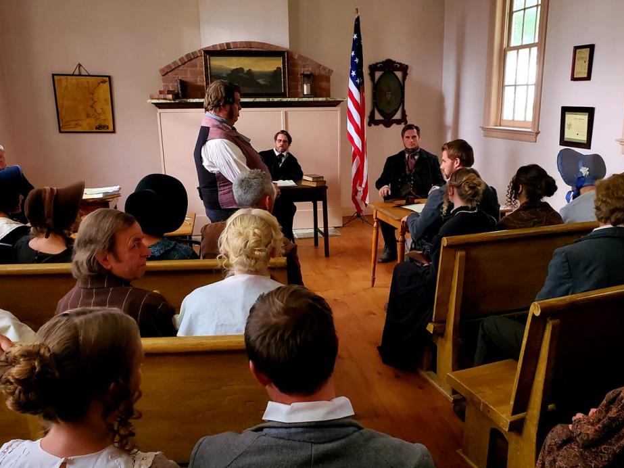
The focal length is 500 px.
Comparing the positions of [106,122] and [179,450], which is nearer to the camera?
[179,450]

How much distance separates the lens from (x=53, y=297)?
2.26m

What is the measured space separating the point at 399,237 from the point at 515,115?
2.84 metres

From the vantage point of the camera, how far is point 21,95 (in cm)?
577

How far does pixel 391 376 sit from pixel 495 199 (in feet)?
4.16

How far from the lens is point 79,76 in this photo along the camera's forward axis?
19.0 ft

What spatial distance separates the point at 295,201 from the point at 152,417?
3579mm

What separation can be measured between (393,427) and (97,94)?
5.18m

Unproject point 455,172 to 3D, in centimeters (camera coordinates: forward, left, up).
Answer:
(276, -79, 34)

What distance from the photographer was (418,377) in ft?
9.31

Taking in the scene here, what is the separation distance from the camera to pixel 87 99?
5876mm

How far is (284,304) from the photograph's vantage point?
918mm

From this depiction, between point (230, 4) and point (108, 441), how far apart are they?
5.63 meters

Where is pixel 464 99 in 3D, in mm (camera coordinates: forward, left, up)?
(6390, -1958, 1727)

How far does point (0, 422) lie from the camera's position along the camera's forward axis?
150 centimetres

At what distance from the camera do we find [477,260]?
2389 mm

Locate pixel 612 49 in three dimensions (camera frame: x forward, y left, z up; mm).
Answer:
(4130, -2510, 1536)

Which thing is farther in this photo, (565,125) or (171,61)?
(171,61)

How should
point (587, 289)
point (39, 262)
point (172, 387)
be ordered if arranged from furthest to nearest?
1. point (39, 262)
2. point (587, 289)
3. point (172, 387)

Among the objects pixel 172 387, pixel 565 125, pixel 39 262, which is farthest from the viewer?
pixel 565 125

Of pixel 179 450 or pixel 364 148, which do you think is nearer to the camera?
pixel 179 450

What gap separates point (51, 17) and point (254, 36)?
2.24 m

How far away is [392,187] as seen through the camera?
510 centimetres
